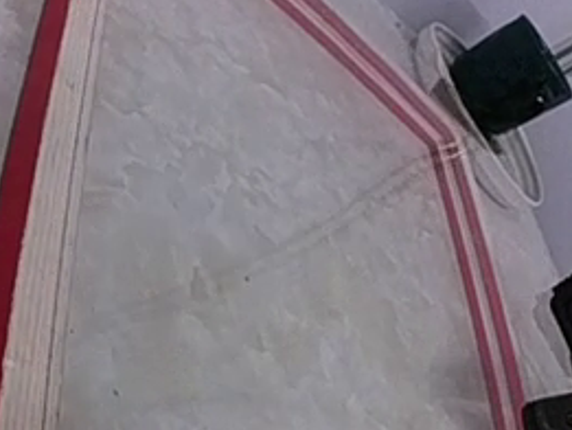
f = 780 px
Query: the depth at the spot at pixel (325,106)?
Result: around 439 mm
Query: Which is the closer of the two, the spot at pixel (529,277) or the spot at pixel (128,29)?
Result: the spot at pixel (128,29)
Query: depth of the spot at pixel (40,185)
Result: around 196 mm
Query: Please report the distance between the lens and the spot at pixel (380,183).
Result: around 446 mm
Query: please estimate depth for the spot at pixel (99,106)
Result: around 268 mm
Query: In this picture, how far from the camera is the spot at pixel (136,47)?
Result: around 309 mm
